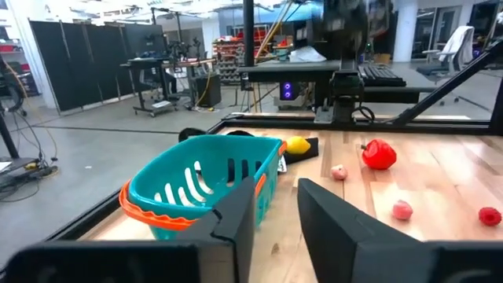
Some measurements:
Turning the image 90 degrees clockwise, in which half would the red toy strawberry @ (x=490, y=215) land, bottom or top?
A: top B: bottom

B

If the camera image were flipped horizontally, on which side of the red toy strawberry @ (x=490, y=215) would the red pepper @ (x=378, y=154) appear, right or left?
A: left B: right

B

